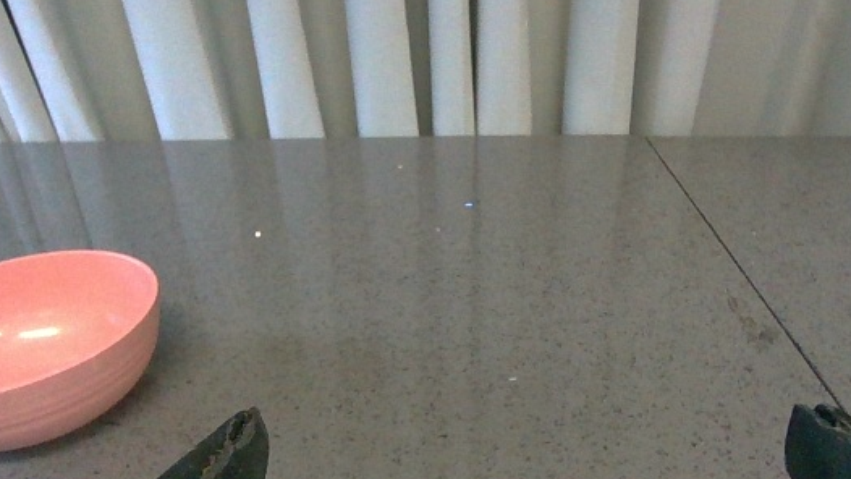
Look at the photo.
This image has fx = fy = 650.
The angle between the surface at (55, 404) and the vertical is 14°.
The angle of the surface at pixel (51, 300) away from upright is 24°.
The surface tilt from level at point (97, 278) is 68°.
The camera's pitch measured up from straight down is 63°.
